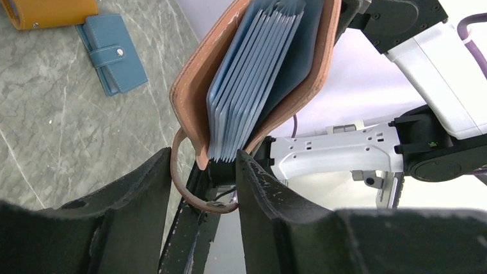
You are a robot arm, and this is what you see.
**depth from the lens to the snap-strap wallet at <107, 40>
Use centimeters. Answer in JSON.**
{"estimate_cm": 36.1}

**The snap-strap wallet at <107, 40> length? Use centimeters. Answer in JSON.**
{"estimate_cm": 10.3}

